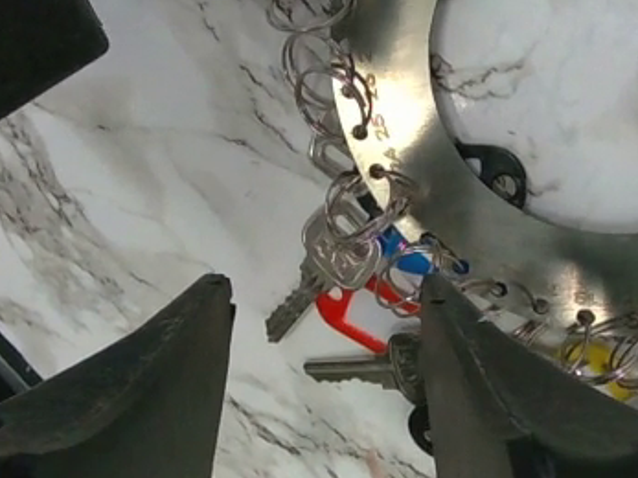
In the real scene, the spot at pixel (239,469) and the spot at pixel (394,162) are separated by 13.4 cm, point to point.
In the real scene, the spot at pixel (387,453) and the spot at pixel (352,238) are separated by 7.3 cm, point to point.
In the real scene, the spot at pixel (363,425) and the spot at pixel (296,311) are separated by 4.3 cm, point to point.
